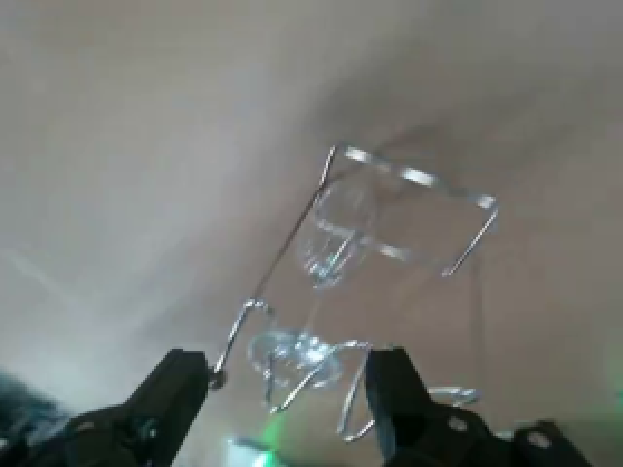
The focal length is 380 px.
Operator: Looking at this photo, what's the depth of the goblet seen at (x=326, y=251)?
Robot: 52.7 cm
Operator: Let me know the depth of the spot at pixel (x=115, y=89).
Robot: 46.0 cm
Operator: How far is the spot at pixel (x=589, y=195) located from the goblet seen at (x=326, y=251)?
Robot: 30.8 cm
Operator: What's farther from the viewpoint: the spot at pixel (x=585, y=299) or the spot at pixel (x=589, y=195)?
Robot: The spot at pixel (x=585, y=299)
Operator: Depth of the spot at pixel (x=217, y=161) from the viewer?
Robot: 48.6 cm
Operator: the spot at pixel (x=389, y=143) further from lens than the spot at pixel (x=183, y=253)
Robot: No
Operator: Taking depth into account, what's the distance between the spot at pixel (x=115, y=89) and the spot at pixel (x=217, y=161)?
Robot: 15.0 cm
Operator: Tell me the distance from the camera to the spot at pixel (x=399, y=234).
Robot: 47.5 cm
